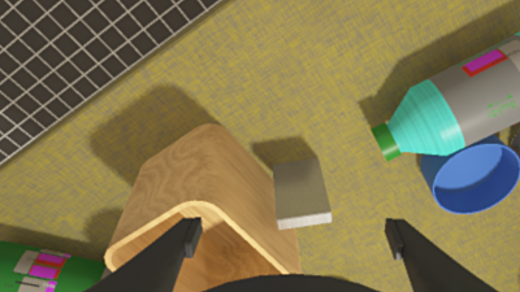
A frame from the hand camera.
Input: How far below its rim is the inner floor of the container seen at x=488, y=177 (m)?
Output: 0.03
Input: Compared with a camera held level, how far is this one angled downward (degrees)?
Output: 57
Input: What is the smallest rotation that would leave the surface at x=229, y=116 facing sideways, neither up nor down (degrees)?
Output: 90
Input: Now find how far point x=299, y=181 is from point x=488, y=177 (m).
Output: 0.19
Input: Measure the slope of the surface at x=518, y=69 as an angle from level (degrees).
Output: 46
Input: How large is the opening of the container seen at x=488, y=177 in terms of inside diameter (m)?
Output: 0.08
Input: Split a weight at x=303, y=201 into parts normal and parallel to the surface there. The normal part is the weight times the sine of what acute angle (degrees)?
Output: 0
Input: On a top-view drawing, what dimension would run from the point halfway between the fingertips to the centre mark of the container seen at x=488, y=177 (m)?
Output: 0.21
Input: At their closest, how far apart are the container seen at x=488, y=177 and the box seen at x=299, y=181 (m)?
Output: 0.10
